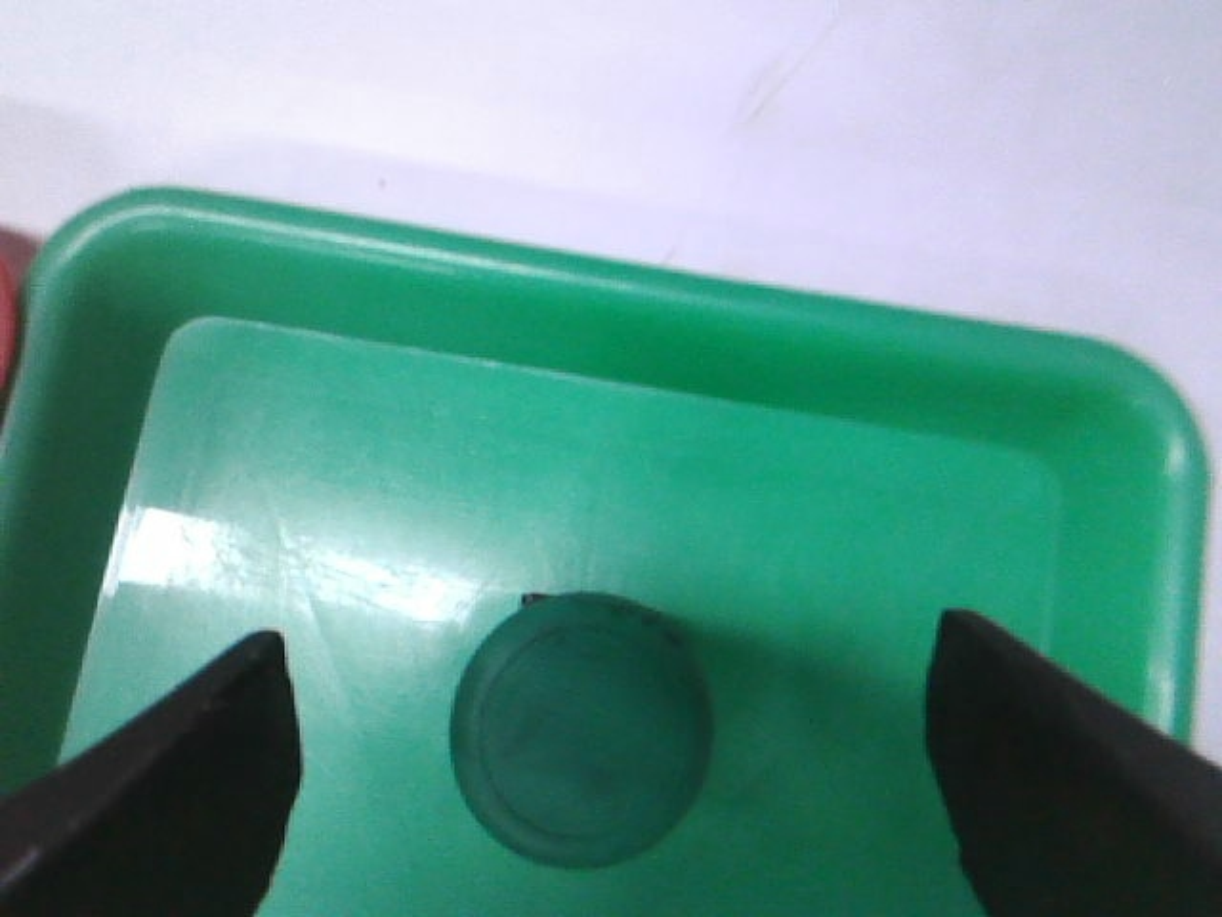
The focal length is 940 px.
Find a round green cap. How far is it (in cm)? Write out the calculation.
Pixel: (583, 730)
Endpoints: (568, 869), (593, 595)
Apparent size = sqrt((593 - 568)**2 + (869 - 595)**2) = 275 px
Real size ~ 4.0 cm
Depth = focal length * real size / apparent size = 940 * 4.0 / 275 = 13.7 cm
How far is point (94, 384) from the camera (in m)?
0.20
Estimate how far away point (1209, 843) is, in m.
0.07
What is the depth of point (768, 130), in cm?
24.0
